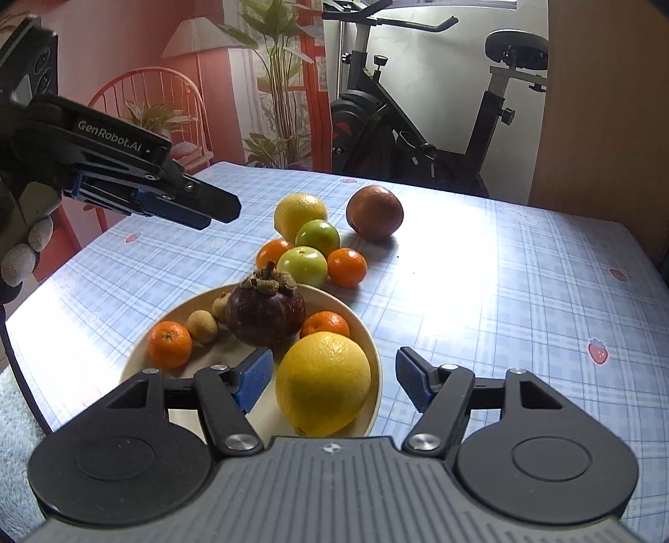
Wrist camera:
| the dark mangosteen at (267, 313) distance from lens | 21.6 cm |
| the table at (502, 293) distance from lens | 29.4 cm |
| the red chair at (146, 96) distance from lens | 72.6 cm |
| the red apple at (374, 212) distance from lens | 36.1 cm |
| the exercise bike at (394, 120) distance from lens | 110.1 cm |
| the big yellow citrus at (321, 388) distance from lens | 15.5 cm |
